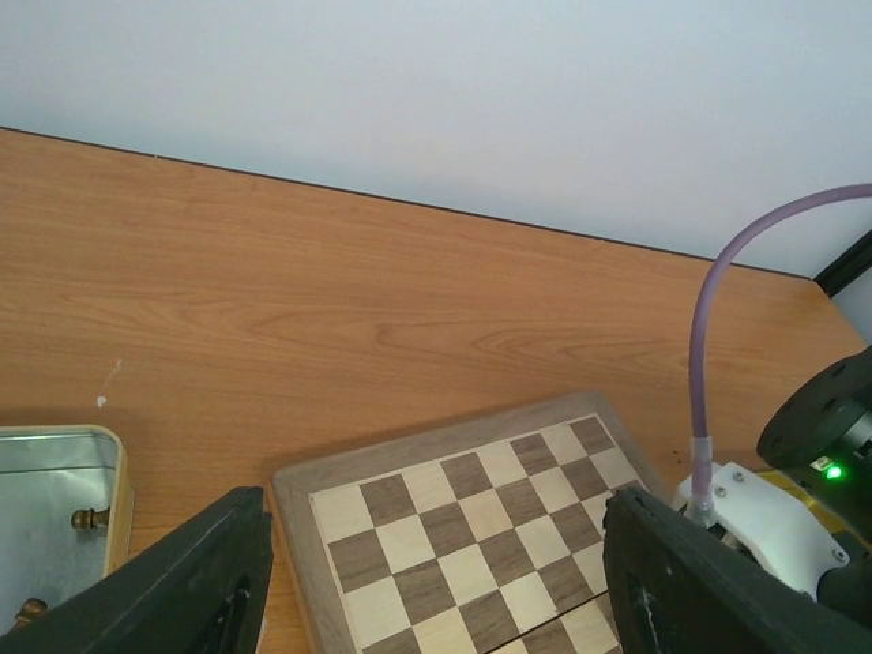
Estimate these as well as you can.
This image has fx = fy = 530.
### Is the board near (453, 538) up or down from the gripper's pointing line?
down

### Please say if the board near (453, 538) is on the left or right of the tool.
right

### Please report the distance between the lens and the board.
13.5 inches

